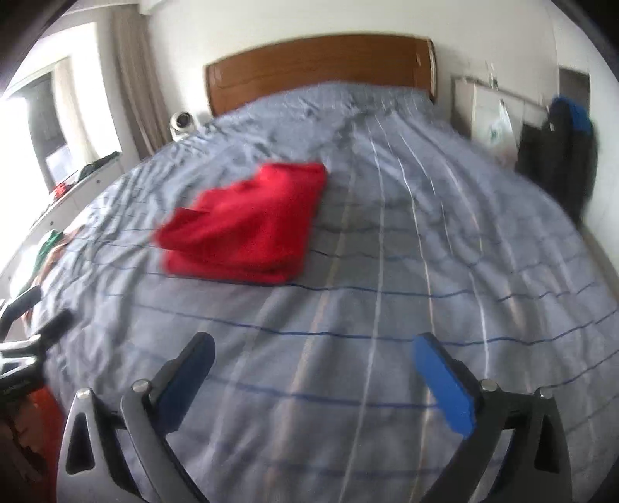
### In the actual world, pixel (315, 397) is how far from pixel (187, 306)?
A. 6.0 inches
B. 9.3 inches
A.

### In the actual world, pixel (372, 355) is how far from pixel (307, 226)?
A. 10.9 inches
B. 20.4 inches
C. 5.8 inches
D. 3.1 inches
C.

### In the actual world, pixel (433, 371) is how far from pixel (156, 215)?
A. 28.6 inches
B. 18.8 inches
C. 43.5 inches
B.

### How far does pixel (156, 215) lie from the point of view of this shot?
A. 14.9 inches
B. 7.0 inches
A.

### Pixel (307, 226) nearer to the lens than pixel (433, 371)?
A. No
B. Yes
A.

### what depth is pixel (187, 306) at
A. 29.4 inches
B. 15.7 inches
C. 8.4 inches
C.

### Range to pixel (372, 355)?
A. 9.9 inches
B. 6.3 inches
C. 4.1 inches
B.

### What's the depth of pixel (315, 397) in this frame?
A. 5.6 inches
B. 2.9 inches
A.

